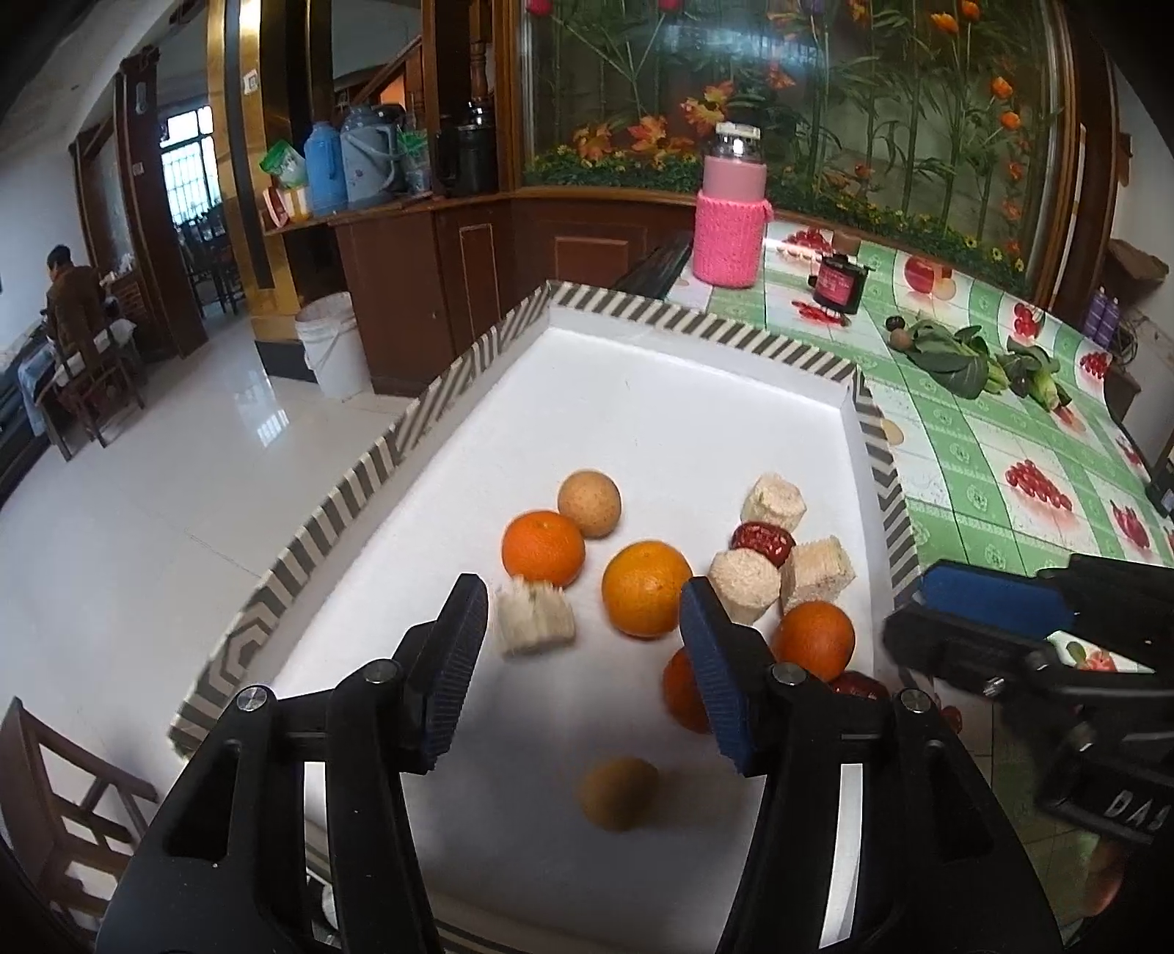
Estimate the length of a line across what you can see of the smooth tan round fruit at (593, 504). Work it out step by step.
Physical span ≈ 2.7 cm
Endpoints: (566, 478), (615, 525)
Span in the image = sqrt((615 - 566)^2 + (525 - 478)^2) = 68 px
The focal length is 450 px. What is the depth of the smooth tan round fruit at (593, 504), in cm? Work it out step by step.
Depth = focal length * physical span / span in the image = 450 * 2.7 / 68 = 17.9 cm
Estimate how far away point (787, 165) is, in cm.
97.3
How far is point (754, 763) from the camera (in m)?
0.062
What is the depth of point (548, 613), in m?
0.139
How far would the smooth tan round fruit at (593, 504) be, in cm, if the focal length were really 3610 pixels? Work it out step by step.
Depth = focal length * physical span / span in the image = 3610 * 2.7 / 68 = 143.3 cm
